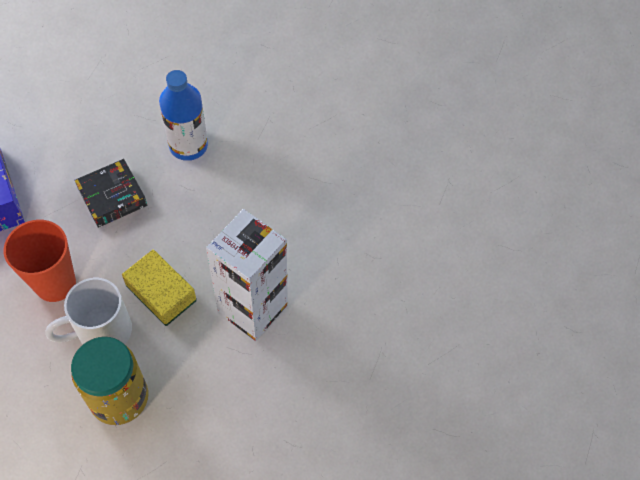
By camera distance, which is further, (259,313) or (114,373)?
(259,313)

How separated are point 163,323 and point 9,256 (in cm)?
23.0

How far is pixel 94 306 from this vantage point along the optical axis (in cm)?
128.1

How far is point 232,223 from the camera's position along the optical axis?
3.717 feet

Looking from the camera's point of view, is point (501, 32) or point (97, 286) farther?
point (501, 32)

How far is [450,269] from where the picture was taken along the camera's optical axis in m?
1.337

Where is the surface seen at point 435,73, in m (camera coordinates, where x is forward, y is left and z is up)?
(1.516, -0.197, 0.283)

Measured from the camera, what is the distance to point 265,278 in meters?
1.145

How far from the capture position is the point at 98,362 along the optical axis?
43.95 inches

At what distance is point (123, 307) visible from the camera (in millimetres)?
1215

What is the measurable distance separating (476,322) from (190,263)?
43.1 cm

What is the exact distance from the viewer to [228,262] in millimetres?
1106

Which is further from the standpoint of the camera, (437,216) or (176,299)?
(437,216)

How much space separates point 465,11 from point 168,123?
0.592 meters

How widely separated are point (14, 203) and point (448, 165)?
2.192 ft

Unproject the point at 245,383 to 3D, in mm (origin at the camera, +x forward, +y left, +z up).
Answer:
(1244, 104, -200)

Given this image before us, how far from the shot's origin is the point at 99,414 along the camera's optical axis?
1170 millimetres

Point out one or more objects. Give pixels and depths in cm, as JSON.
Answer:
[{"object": "box", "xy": [249, 273], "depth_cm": 110.0}, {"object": "mug", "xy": [93, 311], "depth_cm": 128.5}]
